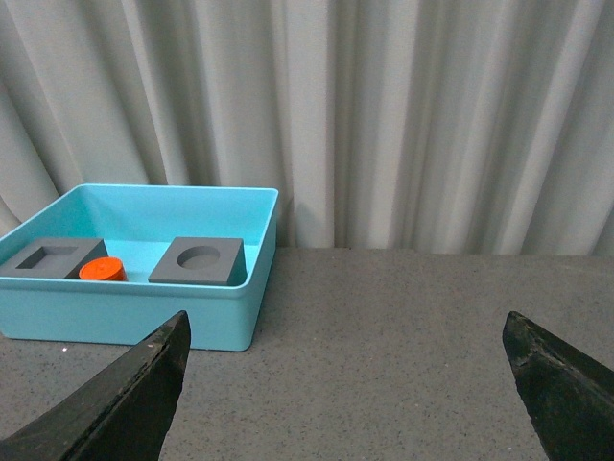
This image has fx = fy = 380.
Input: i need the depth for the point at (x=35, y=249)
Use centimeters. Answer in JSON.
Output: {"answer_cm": 47.2}
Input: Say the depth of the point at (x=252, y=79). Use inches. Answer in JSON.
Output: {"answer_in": 20.5}
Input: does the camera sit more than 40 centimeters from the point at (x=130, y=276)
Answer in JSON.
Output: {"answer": true}
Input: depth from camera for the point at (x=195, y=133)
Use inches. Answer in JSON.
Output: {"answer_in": 23.0}
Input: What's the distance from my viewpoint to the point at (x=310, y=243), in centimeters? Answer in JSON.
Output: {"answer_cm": 63.0}
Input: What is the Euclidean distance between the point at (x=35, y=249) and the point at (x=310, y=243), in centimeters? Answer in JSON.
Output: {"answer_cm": 37.8}
